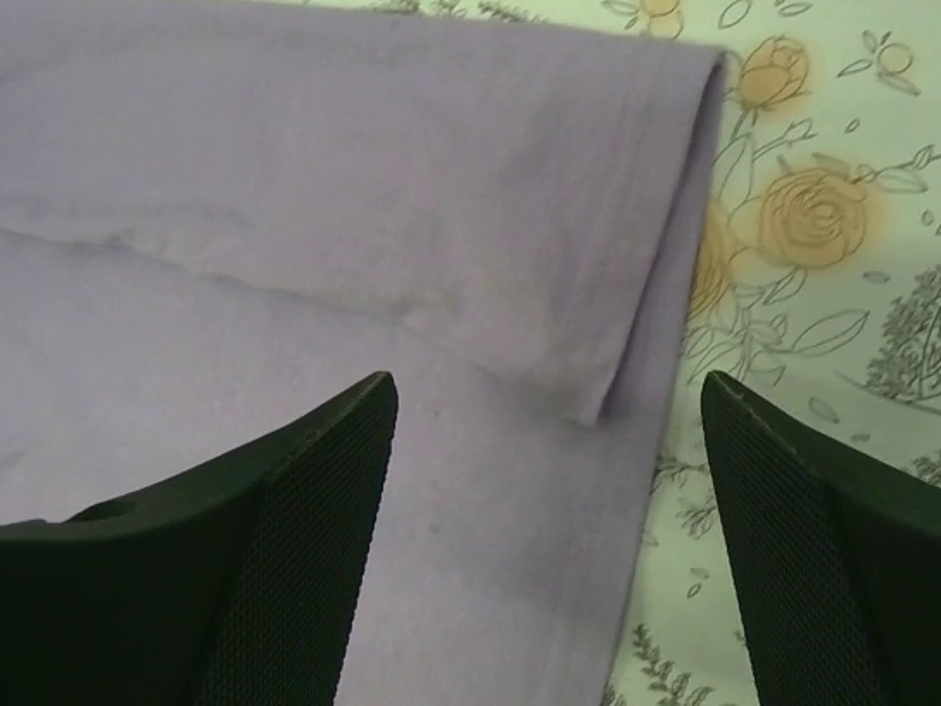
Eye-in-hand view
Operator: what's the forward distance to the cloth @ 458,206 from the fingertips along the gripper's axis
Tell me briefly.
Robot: Close to 7.6cm.
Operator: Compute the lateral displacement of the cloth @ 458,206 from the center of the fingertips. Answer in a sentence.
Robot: My estimate is 2.8cm to the left.
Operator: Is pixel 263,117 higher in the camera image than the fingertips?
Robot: Yes.
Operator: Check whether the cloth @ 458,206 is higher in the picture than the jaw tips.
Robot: Yes.
